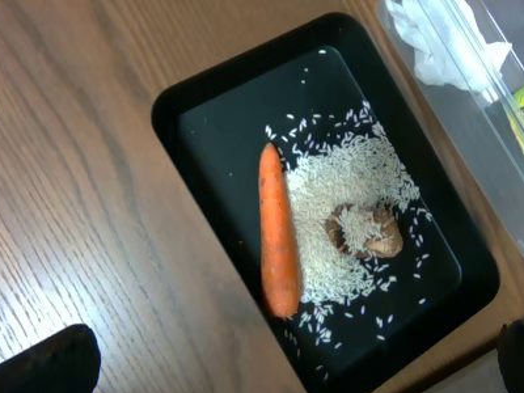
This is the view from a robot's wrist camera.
For the fingers to line up with the black tray @ (206, 114), the hand should shift 77 mm left.
Counting only the direction the gripper points, the black tray @ (206, 114) is ahead of the jaw tips by 271 mm.
Looking through the camera, the carrot @ (277, 232) is about 331 mm away.
Compared with the jaws, the carrot @ (277, 232) is off to the left.
